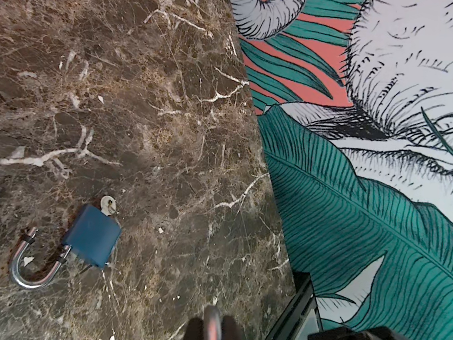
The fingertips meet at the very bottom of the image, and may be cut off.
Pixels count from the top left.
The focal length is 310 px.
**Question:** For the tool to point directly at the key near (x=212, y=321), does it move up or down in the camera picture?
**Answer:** up

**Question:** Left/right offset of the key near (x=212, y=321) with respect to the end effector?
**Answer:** 2 mm right

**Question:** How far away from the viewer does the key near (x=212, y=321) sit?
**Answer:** 86 mm

